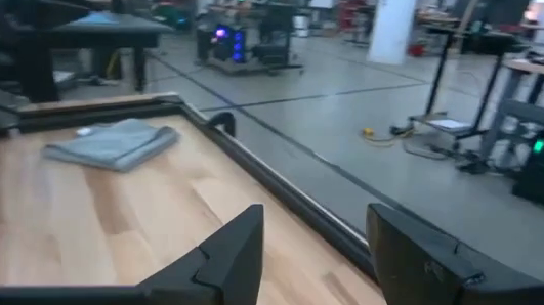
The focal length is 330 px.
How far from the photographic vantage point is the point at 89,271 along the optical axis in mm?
343

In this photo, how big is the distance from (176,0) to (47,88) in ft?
14.884

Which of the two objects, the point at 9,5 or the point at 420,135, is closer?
the point at 9,5

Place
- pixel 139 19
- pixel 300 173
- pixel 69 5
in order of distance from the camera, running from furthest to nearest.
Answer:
pixel 300 173 > pixel 139 19 > pixel 69 5

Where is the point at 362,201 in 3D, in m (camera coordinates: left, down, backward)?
(-0.568, 0.306, -2.059)

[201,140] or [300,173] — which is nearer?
[201,140]

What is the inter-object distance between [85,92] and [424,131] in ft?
11.674

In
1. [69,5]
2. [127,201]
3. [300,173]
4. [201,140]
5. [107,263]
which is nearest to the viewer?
[107,263]

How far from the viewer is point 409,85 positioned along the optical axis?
4.790 metres

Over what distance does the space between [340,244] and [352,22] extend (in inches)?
241.23

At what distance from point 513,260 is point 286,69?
4.047m

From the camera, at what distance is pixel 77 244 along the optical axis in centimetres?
37.9

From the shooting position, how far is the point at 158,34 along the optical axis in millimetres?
1071

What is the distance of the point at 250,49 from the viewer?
4662mm

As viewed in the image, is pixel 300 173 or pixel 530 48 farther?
pixel 530 48

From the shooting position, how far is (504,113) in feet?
8.193

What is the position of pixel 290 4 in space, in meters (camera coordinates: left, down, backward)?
(-0.256, -2.015, -4.535)

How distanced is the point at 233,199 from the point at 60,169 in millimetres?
277

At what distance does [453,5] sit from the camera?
285.9 cm

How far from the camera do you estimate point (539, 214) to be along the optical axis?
2034 mm

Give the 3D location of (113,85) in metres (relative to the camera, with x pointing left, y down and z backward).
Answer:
(1.809, -0.765, -3.856)

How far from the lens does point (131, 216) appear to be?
0.430m

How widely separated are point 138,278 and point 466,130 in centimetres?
326.7
